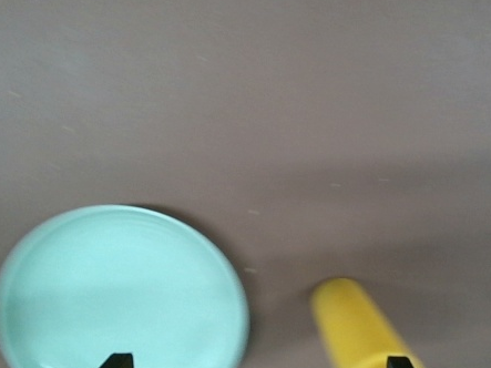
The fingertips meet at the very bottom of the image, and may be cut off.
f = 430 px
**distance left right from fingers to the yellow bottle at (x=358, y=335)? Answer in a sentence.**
I'd say 56 mm to the right.

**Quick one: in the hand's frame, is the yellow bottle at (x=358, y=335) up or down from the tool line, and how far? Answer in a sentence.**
The up/down offset of the yellow bottle at (x=358, y=335) from the tool axis, in the gripper's own frame, is 40 mm down.

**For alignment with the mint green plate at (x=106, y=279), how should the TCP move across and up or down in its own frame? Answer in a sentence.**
Move 147 mm to the left and 24 mm down.

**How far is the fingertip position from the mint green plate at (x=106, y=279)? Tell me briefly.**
Roughly 251 mm.

